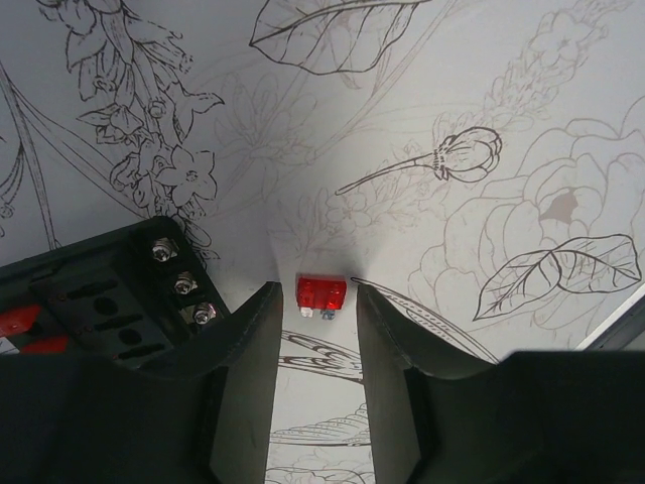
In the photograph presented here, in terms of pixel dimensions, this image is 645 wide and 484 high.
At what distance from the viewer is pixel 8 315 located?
0.424 feet

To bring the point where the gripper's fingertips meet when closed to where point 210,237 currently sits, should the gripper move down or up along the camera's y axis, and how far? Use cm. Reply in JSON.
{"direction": "up", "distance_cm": 2.0}

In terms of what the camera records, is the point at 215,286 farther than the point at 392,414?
Yes

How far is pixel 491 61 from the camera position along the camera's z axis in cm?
11.4

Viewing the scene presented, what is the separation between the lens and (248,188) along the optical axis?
0.134 metres

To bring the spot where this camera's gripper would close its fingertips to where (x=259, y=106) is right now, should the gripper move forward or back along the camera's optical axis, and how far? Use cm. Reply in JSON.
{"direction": "back", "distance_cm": 3.0}

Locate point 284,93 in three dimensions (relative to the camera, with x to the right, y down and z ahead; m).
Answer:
(-0.012, -0.045, 0.118)

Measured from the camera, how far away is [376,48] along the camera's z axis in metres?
0.112

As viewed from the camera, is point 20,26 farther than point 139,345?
No

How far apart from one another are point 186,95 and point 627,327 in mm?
200

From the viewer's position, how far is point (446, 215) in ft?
0.461

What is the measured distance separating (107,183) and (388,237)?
9.9 centimetres

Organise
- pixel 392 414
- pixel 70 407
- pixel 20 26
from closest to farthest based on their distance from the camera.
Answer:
pixel 70 407 → pixel 392 414 → pixel 20 26

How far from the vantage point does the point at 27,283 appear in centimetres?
13.2

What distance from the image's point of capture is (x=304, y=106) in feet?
0.395

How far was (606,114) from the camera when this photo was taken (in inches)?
4.83

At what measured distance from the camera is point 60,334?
0.140 metres

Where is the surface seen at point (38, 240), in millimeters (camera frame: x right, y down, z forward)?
(-105, -1, 144)

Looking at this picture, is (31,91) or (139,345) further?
(139,345)

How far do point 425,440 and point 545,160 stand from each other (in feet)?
0.358

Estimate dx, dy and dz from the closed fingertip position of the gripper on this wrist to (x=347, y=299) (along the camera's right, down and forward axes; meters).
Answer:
(0.016, 0.005, 0.011)

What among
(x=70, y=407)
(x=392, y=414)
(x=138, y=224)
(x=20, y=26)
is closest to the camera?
(x=70, y=407)

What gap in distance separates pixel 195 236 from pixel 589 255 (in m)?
0.150

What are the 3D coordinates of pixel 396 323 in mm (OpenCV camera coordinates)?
(19, 20, 100)

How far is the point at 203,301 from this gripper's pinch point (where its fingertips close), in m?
0.040

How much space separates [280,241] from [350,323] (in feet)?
0.160

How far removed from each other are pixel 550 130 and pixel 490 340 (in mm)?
93
